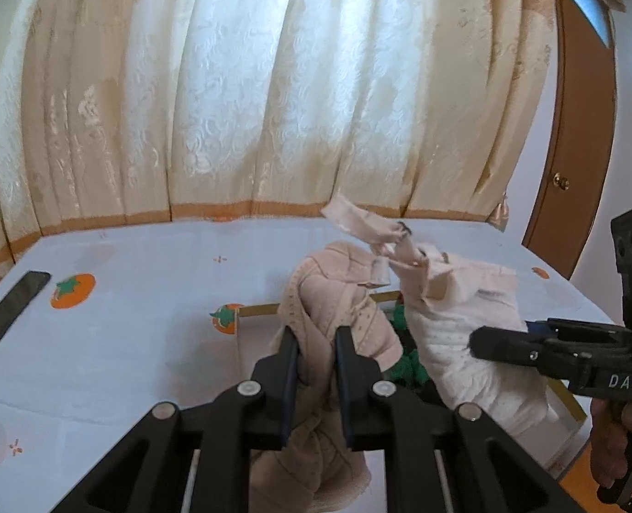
Prompt: depth of pixel column 213, row 83
Use metres. Digits only.
Response: 0.373

Prompt: I want to know how far pixel column 235, row 219 is from pixel column 474, row 299. Use metres. Digits only.
Response: 0.474

Prompt: Quick sanity check: pixel column 304, row 361 more than 0.05 metres out from the camera? Reply YES or NO.
Response: YES

